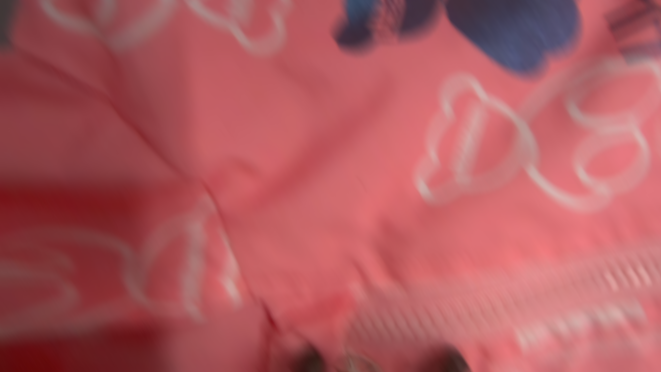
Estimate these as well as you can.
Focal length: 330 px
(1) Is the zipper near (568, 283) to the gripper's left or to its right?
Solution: right
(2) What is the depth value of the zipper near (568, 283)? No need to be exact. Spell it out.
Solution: four inches
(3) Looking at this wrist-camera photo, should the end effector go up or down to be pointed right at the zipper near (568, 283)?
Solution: up
